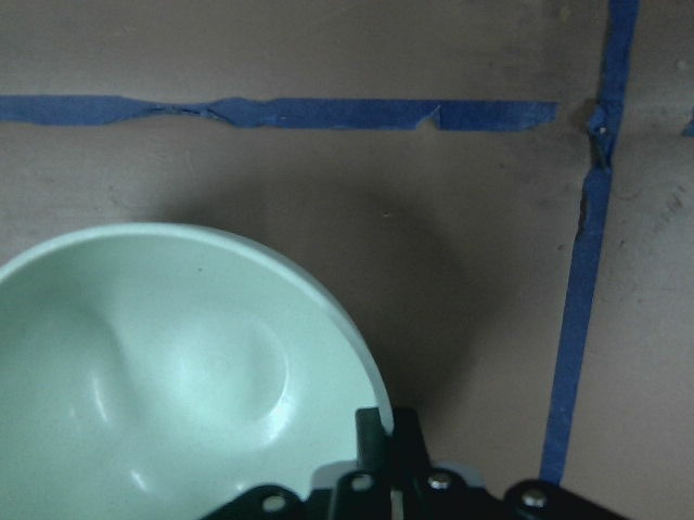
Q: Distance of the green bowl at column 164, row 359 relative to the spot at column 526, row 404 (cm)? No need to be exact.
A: 14
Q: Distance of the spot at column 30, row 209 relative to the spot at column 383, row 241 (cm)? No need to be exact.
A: 13
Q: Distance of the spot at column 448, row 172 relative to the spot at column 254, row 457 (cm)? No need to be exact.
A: 13
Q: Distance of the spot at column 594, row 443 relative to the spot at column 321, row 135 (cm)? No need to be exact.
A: 16
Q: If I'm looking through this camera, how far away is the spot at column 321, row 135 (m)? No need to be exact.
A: 0.17
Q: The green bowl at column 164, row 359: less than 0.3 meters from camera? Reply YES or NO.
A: YES
